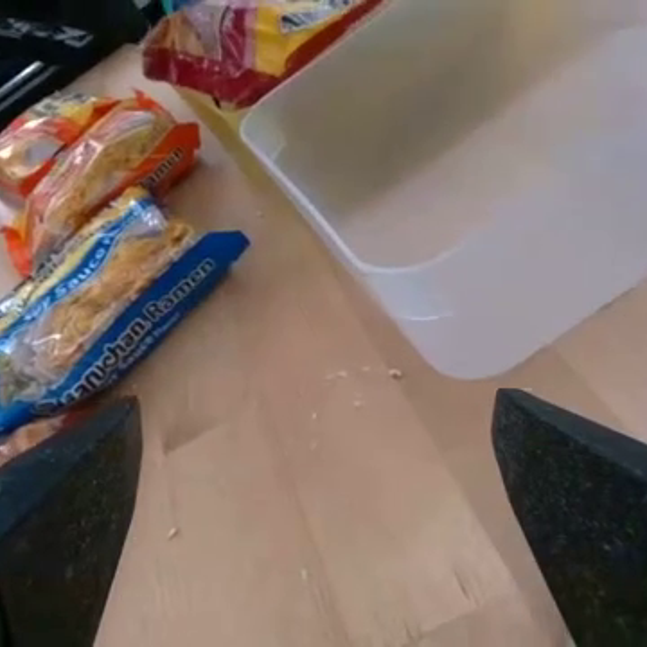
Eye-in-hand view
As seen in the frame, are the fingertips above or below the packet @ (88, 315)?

In the frame, the fingertips are below the packet @ (88, 315).

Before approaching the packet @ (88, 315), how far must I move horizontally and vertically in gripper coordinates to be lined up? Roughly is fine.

Move the gripper 0.09 metres left and 0.03 metres down.

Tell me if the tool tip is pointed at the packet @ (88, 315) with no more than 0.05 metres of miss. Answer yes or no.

no

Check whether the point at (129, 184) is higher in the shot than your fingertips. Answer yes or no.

Yes.

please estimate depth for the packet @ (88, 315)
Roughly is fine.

Depth: 0.26 metres.

